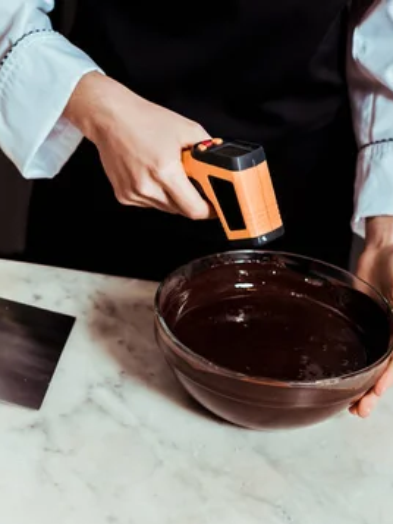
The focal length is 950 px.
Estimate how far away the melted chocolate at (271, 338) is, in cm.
82.5
